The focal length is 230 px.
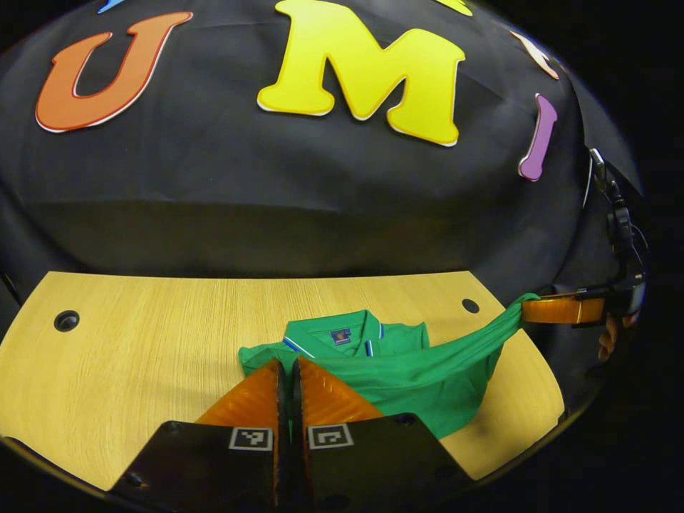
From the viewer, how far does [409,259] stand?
1.866 feet

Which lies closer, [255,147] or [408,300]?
[255,147]

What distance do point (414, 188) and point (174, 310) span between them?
0.53 meters

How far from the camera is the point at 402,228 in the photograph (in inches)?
19.13

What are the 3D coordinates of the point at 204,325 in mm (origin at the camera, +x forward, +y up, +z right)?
(319, -136, -227)

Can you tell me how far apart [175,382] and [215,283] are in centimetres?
24.3

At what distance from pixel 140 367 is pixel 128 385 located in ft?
0.15

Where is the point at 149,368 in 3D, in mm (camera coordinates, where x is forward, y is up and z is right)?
(214, -199, -281)

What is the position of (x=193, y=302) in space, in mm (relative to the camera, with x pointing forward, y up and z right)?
(349, -99, -271)

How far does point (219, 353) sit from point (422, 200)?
0.49 m

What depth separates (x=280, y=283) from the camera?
45.7 centimetres

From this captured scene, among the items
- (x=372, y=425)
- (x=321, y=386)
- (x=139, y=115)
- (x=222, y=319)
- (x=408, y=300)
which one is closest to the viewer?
(x=372, y=425)

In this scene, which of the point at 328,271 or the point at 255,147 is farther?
the point at 328,271

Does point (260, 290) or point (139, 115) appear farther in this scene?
point (260, 290)

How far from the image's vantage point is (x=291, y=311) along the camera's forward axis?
40.2 centimetres

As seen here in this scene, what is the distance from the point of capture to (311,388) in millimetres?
99

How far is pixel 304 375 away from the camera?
114mm

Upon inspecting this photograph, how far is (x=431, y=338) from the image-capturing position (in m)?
0.41

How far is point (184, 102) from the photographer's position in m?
0.18

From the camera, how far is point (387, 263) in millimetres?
555

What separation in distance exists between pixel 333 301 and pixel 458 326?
0.31 metres

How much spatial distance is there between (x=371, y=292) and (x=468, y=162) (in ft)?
1.27

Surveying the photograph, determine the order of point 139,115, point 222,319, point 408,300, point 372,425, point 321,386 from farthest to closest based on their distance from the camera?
point 408,300 > point 222,319 > point 139,115 > point 321,386 > point 372,425
